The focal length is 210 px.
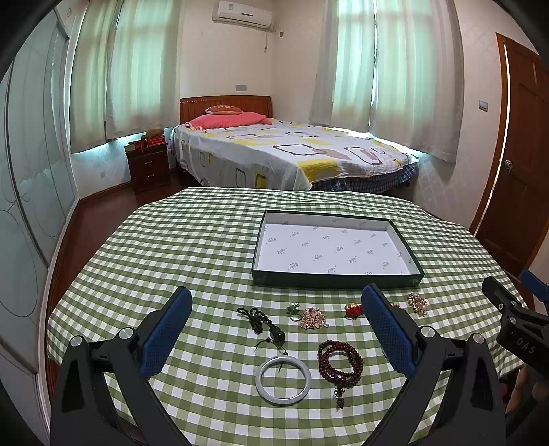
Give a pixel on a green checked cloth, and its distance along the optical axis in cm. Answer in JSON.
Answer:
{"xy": [192, 247], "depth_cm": 43.2}

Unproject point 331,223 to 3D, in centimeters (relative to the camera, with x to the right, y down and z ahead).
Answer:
(13.6, -1.5, 51.8)

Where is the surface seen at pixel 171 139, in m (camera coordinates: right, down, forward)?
(-1.232, -1.048, 2.054)

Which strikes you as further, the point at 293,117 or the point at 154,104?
the point at 293,117

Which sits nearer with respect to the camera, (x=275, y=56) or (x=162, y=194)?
(x=162, y=194)

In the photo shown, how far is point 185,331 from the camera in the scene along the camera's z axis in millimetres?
267

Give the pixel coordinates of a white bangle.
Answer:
[283,380]

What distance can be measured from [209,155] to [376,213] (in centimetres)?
116.3

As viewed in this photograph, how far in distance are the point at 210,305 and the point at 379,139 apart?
205.5 cm

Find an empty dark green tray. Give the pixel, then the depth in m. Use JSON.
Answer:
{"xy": [338, 278], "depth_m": 0.337}

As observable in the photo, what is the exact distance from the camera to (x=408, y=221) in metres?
0.573

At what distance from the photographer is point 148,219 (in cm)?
52.8

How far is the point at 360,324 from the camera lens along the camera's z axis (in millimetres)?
290

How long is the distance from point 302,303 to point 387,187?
1334 mm

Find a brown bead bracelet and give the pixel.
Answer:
[340, 364]

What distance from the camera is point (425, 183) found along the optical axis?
1.542 m

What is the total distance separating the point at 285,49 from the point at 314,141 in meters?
2.116

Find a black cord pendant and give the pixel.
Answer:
(259, 321)

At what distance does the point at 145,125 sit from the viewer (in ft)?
5.947

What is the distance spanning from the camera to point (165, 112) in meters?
1.880

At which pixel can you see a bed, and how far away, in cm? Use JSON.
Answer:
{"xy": [281, 154], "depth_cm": 86.0}

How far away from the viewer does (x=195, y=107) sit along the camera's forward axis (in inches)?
83.26
